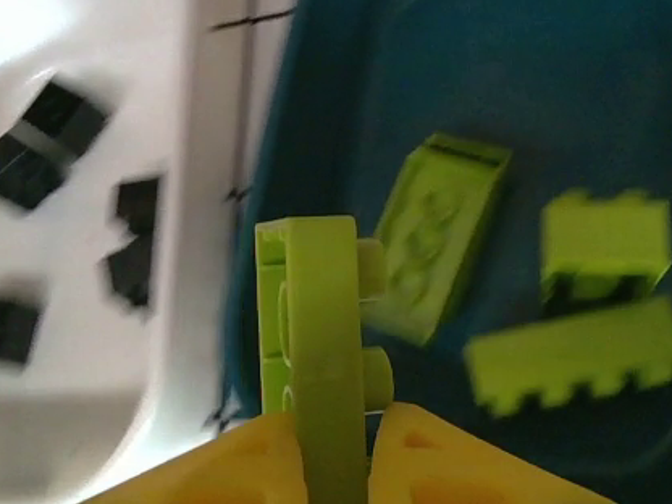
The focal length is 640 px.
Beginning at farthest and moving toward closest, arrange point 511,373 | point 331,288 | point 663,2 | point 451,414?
point 663,2 > point 451,414 > point 511,373 > point 331,288

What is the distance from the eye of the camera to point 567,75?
0.264 meters

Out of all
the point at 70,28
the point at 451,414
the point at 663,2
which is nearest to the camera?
the point at 451,414

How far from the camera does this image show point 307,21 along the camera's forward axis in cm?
23.8

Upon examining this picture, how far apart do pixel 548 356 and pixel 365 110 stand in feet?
0.442

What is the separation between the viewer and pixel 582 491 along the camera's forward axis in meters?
0.068

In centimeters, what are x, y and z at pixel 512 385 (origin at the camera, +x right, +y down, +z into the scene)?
(5.6, 4.2, 20.5)

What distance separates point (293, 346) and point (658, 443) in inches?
7.10

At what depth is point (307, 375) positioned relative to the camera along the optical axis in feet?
0.263

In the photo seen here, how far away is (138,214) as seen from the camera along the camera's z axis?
0.265 metres

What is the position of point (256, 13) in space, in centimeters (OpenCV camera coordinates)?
(-4.2, -12.5, 32.8)

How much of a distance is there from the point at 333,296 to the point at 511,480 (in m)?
0.029

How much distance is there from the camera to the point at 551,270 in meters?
0.184

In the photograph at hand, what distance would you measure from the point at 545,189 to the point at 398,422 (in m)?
0.188

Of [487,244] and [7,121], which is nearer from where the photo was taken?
[487,244]

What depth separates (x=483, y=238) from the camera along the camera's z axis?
0.246 meters

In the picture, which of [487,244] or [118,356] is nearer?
[487,244]

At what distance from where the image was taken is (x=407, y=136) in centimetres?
27.6

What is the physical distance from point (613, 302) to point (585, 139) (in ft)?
0.251

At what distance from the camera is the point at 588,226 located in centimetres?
18.1

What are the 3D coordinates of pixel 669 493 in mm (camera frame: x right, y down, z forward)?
(97, 70, 191)

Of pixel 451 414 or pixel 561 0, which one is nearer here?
pixel 451 414

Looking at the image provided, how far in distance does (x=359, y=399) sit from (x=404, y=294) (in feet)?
0.478
